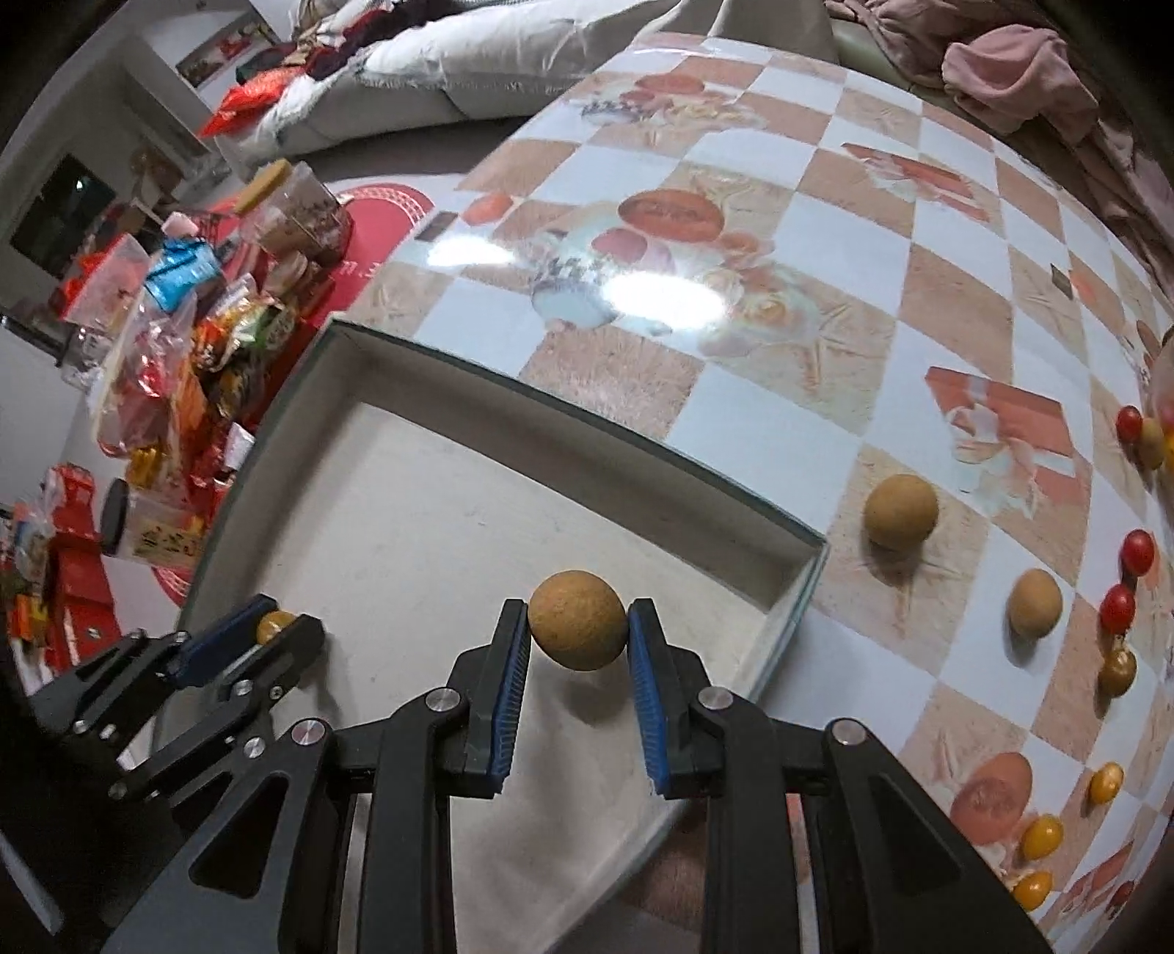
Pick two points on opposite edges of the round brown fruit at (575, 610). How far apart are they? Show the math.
True size: about 2.7 cm
Opposite edges: (567, 570), (589, 671)
Apparent size = sqrt((589 - 567)^2 + (671 - 570)^2) = 103 px
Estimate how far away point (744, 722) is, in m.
0.068
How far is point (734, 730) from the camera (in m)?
0.067
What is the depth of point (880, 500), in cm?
12.0
